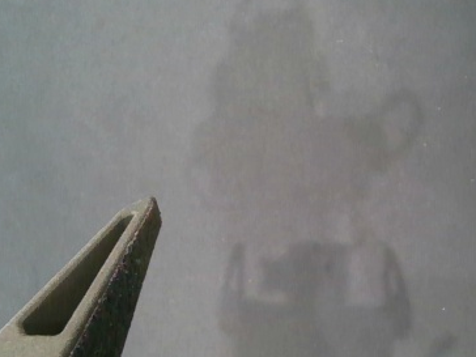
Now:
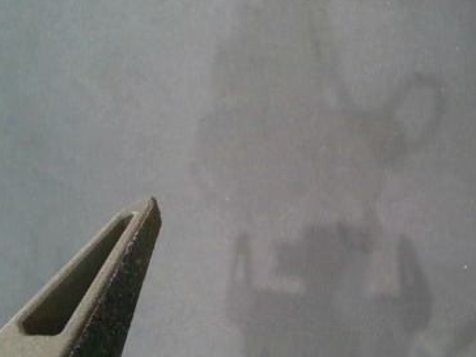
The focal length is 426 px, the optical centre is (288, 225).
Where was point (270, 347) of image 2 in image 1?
[258, 353]
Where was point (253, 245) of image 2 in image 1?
[242, 254]
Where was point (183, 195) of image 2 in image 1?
[175, 205]
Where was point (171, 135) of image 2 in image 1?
[165, 146]
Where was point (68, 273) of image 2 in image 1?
on the gripper
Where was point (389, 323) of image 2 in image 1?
[372, 330]
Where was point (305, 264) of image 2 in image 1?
[293, 273]
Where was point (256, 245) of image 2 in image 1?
[246, 254]
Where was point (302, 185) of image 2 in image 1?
[291, 196]
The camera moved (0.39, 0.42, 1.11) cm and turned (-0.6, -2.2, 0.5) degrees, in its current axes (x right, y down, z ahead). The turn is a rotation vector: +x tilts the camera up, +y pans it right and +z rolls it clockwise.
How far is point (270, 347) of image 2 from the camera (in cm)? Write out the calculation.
In image 1: (258, 353)
Lens distortion: small
With the camera's turn undone = (258, 353) rotated by (0.6, 2.2, -0.5) degrees = (276, 348)
Disparity in x = 276 - 270 = 6 px, too small to triangulate
Estimated depth ≈ 29.4 cm
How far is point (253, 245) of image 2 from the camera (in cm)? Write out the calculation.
In image 1: (242, 254)
Lens distortion: small
With the camera's turn undone = (242, 254) rotated by (0.6, 2.2, -0.5) degrees = (259, 250)
Disparity in x = 259 - 253 = 6 px, too small to triangulate
Estimated depth ≈ 29.3 cm
